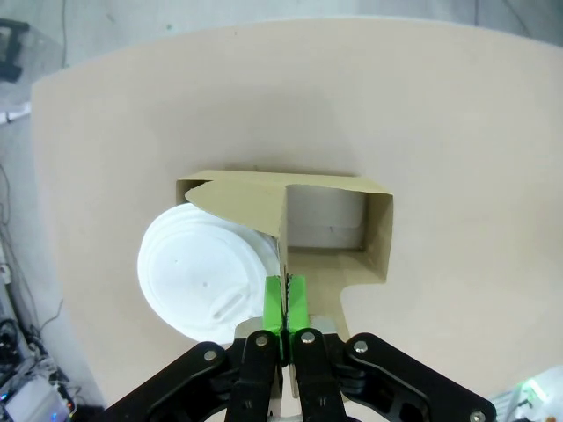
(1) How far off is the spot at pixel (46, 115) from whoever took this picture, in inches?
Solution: about 13.8 in
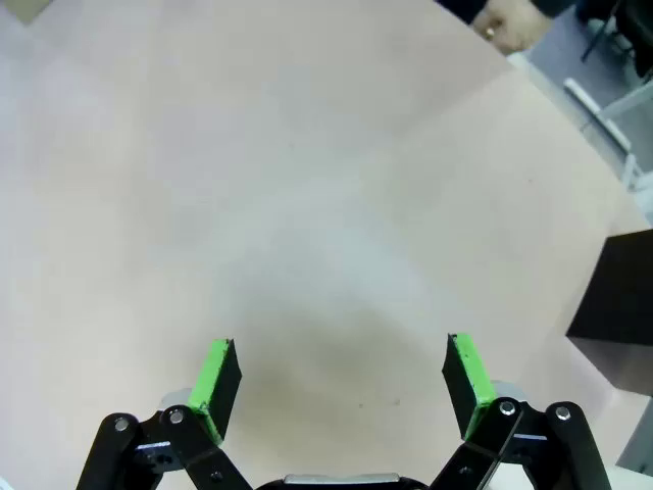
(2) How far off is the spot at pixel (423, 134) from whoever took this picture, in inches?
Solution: about 10.6 in
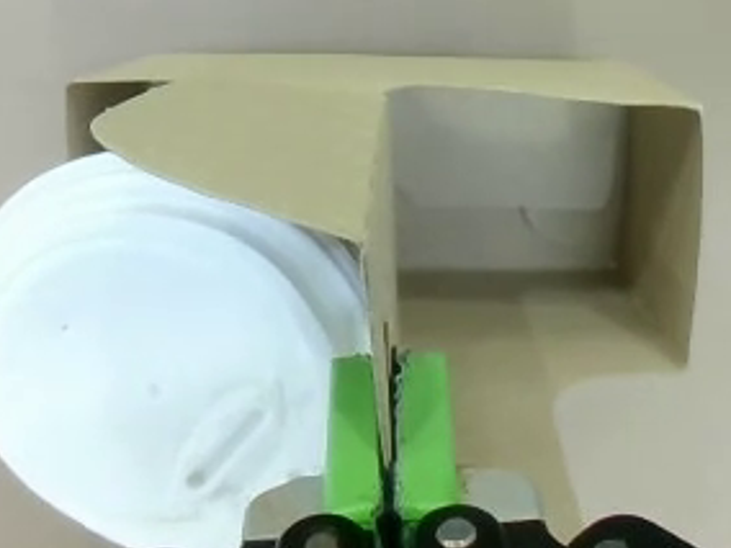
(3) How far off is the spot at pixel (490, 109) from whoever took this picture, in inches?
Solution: about 14.6 in
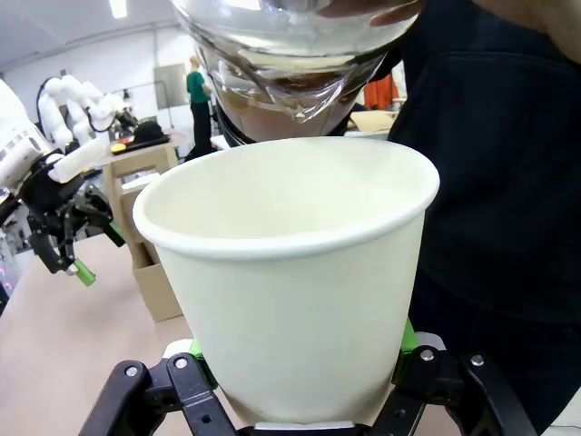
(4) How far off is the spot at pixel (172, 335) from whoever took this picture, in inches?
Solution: about 16.3 in
